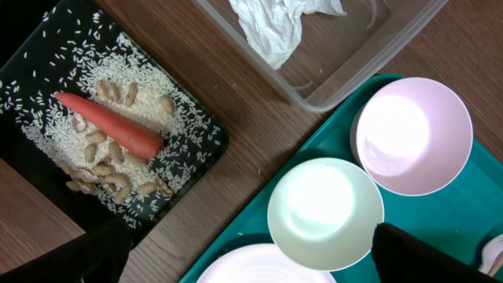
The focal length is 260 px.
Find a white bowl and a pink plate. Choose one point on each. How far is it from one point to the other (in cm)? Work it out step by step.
White bowl: at (325, 211), depth ≈ 29.6 cm
Pink plate: at (255, 263), depth ≈ 30.6 cm
Offset across the image ≈ 10.5 cm
Depth offset = 30.6 - 29.6 = 1.0 cm
Distance = sqrt(offset across the image^2 + depth offset^2) = sqrt(10.5^2 + 1.0^2) = 10.5 cm
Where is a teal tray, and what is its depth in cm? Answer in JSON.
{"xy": [453, 217], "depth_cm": 30.7}
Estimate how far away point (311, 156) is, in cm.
30.0
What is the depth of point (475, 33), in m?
0.296
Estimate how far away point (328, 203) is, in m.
0.295
